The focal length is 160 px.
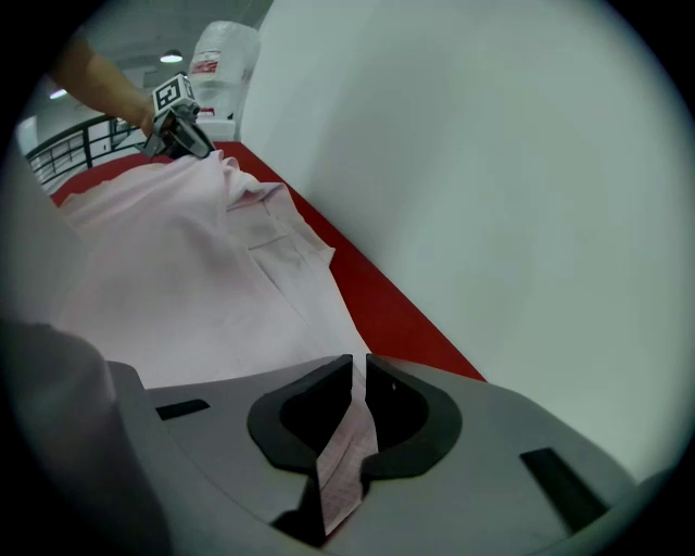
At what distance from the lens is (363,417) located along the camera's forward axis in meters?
0.109

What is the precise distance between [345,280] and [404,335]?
0.299 ft

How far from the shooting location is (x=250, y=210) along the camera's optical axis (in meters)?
0.212

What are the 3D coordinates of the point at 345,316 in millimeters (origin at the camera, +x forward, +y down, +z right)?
(149, 37, -8)

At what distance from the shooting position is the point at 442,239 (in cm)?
16.3

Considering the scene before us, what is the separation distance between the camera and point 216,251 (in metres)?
0.143

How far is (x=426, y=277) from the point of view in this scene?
0.189m

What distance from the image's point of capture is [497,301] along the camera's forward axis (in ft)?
0.451

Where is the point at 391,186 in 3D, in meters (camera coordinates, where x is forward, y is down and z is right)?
(0.184, -0.111, 0.046)

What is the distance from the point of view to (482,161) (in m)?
0.111

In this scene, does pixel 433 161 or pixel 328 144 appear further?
pixel 328 144

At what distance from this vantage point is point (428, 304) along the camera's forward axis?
195mm

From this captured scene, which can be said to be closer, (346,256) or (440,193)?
(440,193)

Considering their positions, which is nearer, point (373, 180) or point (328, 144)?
point (373, 180)

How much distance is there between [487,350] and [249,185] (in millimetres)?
431

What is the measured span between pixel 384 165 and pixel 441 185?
76 mm

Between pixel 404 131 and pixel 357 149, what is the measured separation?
0.072 metres

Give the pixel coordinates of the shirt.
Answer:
[184,251]
